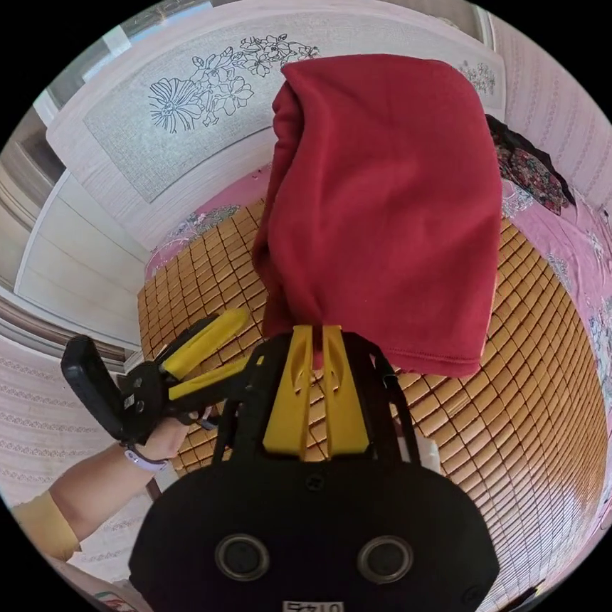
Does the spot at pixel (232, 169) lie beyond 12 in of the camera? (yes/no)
yes
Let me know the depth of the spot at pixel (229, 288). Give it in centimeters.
Approximately 34.3 cm.
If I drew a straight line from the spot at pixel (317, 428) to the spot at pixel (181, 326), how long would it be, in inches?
Approximately 11.8 in.
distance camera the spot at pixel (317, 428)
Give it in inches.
About 8.7 in.
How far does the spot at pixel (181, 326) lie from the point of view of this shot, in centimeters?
Estimated at 33.6 cm.
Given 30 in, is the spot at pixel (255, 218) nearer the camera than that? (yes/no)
yes
